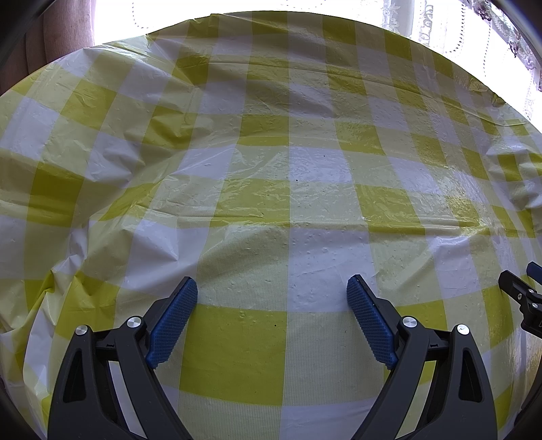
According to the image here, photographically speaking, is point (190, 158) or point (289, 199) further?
point (190, 158)

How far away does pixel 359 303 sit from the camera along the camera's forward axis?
9.6cm

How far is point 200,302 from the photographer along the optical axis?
115mm

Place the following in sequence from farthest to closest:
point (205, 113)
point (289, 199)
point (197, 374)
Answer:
point (205, 113)
point (289, 199)
point (197, 374)

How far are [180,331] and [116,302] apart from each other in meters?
0.062

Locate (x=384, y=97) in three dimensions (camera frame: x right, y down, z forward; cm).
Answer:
(16.8, -19.1, 23.4)

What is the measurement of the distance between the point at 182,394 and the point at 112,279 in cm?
9.1

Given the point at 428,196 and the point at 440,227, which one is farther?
the point at 428,196

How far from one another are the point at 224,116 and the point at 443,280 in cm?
28.0

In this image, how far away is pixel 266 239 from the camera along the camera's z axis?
0.138m

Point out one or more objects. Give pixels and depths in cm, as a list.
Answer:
- yellow-and-white checked tablecloth (288, 202): 16.1 cm

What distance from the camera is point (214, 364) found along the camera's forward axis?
94 mm

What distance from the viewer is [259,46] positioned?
0.763 feet

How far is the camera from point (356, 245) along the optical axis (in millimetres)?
137

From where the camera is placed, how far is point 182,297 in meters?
0.096

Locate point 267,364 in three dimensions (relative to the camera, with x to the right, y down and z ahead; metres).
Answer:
(-0.002, 0.074, 0.094)

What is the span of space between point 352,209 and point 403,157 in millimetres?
129

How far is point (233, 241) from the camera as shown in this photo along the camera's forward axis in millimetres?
135
